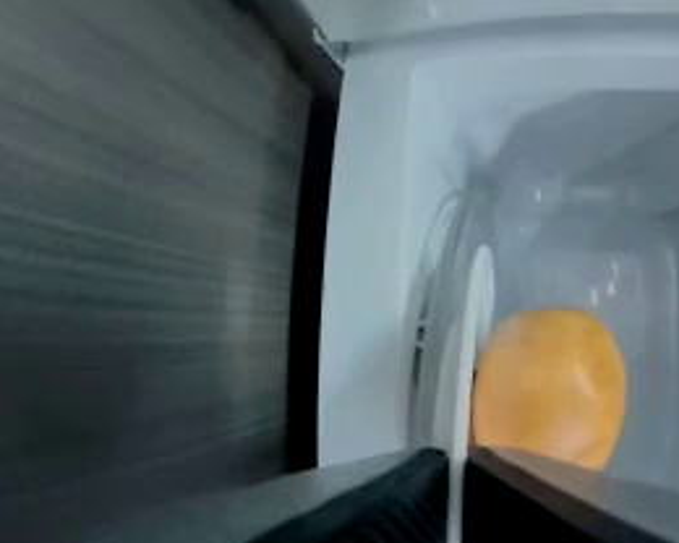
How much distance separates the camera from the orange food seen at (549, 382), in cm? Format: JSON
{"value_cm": 11.7}
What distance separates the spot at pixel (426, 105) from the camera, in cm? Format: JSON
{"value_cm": 15.0}
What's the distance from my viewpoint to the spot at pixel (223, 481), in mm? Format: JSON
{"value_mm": 127}
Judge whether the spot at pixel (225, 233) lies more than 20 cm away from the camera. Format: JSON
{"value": false}
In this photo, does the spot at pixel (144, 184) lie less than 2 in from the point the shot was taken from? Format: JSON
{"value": false}
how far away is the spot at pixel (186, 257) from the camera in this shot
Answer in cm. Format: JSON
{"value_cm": 11.8}
